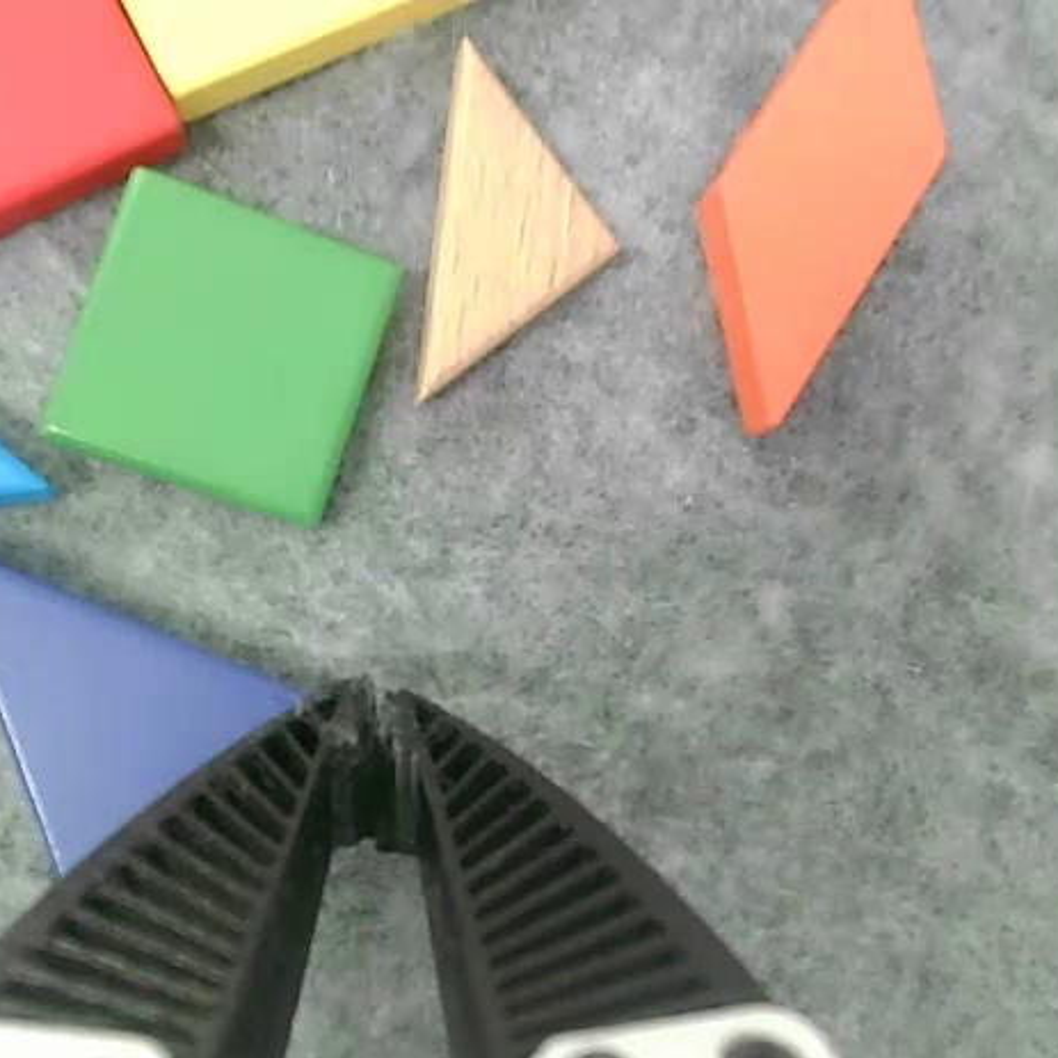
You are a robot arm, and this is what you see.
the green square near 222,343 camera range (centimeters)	12.7
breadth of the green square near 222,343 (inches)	1.4
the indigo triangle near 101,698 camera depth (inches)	4.8
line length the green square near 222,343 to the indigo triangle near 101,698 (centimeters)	4.5
